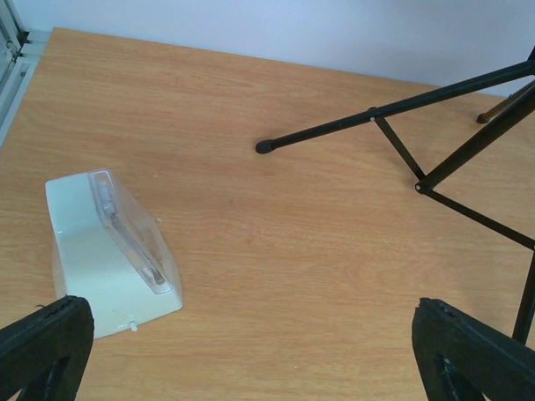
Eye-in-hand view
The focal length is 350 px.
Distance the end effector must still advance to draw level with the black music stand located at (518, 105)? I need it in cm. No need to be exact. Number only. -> 27
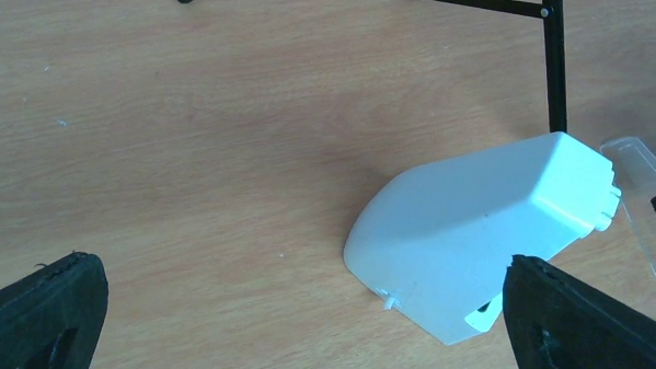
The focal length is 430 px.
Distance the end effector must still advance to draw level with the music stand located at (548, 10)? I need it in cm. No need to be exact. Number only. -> 25
